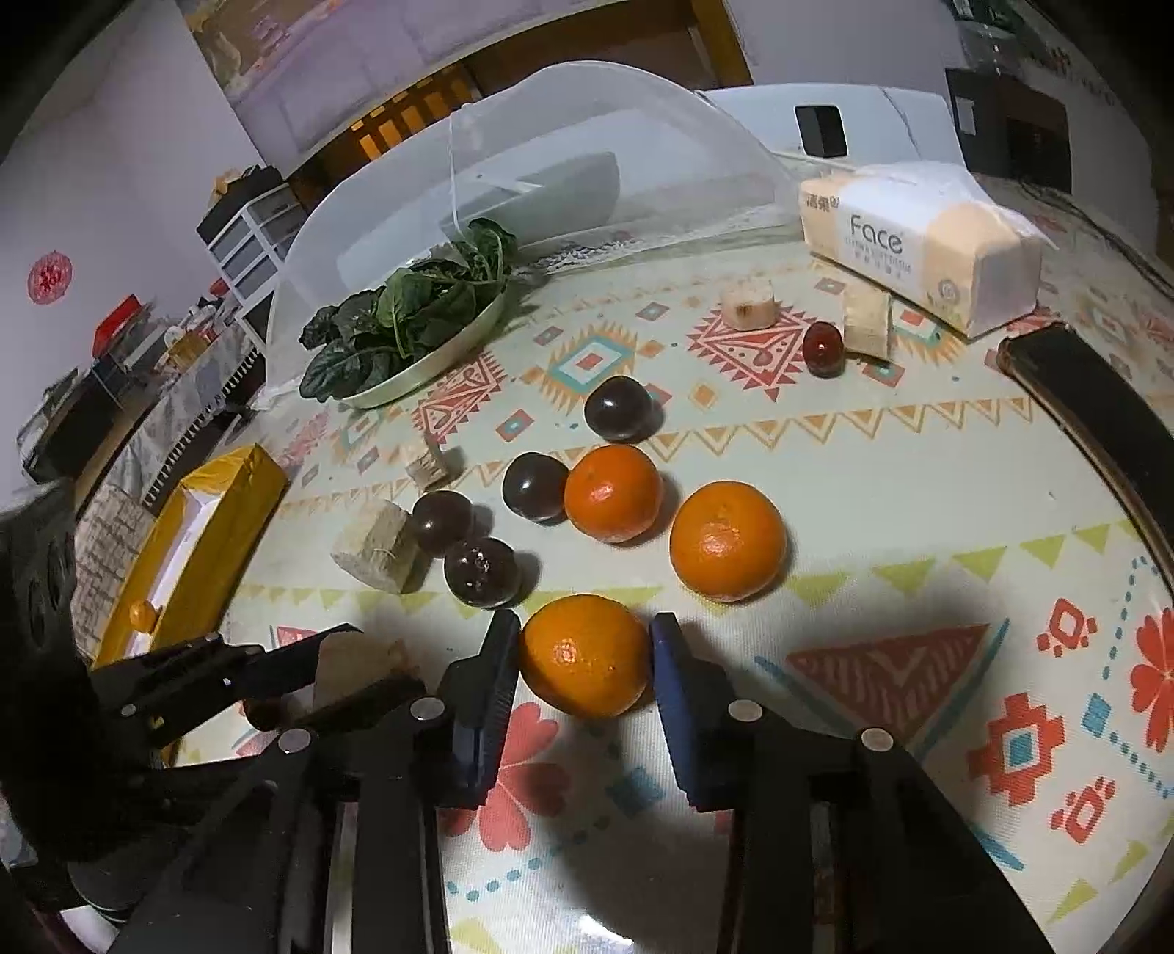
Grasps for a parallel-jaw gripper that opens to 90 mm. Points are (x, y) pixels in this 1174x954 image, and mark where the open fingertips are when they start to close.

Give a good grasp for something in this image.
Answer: [[484, 642], [502, 534]]

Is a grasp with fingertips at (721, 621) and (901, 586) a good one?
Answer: No

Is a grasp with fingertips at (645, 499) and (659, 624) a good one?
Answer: No

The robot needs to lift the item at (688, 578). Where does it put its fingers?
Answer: [[641, 574], [814, 542]]

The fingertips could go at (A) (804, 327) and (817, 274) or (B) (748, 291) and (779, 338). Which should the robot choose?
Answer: B

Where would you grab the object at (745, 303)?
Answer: [[705, 319], [795, 310]]

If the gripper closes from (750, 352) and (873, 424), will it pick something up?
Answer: No

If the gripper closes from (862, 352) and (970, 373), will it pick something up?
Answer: No

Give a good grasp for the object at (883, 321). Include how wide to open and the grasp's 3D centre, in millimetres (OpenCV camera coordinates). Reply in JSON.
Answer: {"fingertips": [[832, 322], [868, 379]], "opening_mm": 48, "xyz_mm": [122, -72, 169]}

